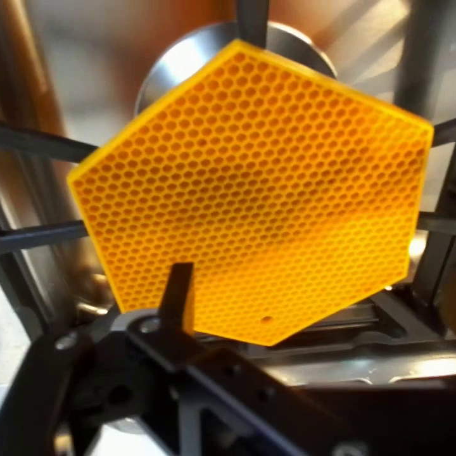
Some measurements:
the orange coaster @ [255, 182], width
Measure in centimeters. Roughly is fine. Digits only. 17
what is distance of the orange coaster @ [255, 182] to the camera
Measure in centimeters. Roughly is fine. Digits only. 21
